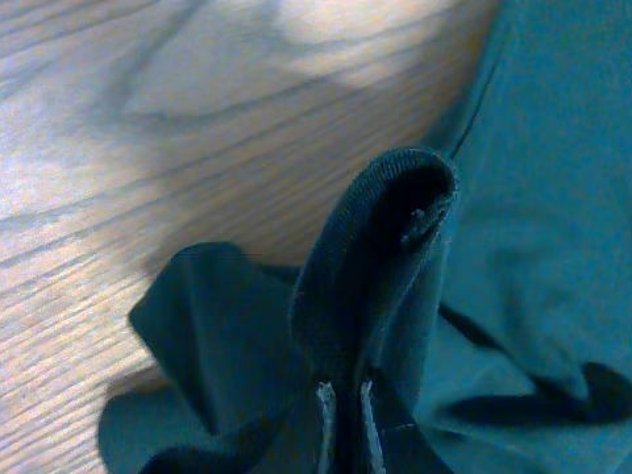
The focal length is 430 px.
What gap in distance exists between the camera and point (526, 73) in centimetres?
23.7

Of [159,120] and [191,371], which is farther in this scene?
[159,120]

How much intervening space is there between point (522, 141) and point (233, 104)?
163mm

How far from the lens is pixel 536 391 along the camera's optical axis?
229mm

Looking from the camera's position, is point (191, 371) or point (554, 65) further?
point (554, 65)

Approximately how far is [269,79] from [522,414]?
229 millimetres

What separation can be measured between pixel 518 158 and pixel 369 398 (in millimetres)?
207

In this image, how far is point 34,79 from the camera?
0.229 meters

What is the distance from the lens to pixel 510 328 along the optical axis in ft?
0.754

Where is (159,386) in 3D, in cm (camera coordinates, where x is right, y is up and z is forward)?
(-8.1, -7.8, 22.9)

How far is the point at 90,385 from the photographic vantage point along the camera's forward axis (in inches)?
8.98

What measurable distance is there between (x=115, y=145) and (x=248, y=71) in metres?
0.080

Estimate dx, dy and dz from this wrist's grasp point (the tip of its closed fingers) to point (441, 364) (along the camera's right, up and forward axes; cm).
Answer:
(5.9, -3.2, 12.3)

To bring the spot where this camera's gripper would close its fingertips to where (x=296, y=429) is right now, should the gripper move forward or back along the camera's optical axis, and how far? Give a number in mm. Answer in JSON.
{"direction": "back", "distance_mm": 30}

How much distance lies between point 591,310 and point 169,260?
23.7cm

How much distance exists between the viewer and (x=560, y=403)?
0.229m

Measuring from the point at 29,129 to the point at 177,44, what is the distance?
87mm

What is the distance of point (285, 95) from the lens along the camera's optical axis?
0.769 feet

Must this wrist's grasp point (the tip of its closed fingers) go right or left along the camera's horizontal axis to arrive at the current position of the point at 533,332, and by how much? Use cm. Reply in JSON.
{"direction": "right", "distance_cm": 11.5}

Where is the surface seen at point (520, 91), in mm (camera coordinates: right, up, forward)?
(118, 84, 237)

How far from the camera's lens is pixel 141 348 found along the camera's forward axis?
0.230 metres

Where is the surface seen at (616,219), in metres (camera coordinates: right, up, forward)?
(0.178, 0.011, 0.238)

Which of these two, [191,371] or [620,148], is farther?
[620,148]

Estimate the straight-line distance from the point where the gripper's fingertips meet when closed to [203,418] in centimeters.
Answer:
13.9

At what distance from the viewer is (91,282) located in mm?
229
